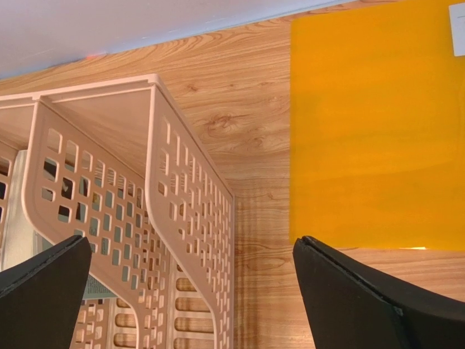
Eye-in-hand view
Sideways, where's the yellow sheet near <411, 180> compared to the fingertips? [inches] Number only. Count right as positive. 9.9
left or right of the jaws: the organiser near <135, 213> left
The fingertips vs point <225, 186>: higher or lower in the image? Lower
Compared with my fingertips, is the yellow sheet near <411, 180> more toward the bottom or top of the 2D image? Top
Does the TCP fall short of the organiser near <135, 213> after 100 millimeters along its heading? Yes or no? Yes
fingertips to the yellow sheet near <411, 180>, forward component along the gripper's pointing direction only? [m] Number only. 0.194
